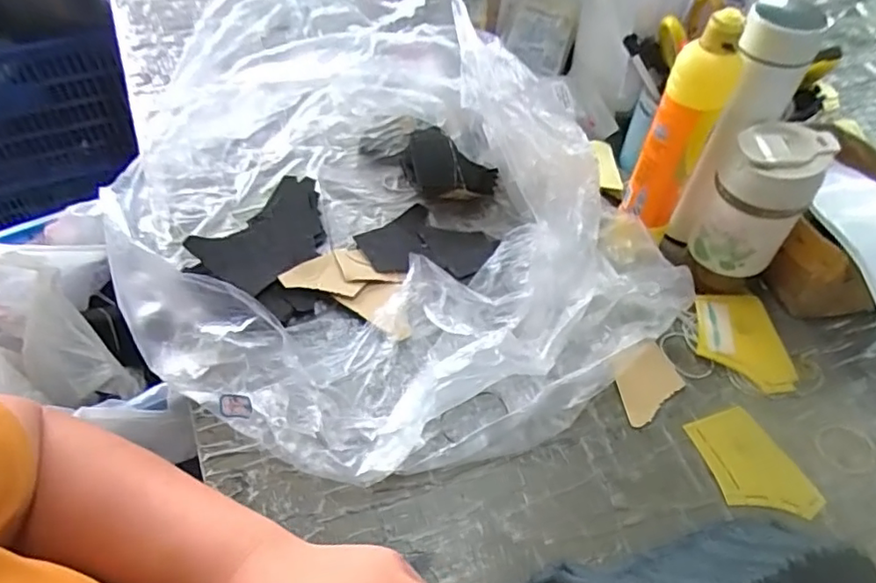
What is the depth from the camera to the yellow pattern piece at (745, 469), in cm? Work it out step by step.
Opposite edges: (711, 415), (809, 520)
Real size across the line of sight ≈ 12.3 cm
Apparent size = sqrt((809 - 711)^2 + (520 - 415)^2) = 144 px
Focal length ≈ 580 px
Depth = focal length * real size / apparent size = 580 * 12.3 / 144 = 49.5 cm
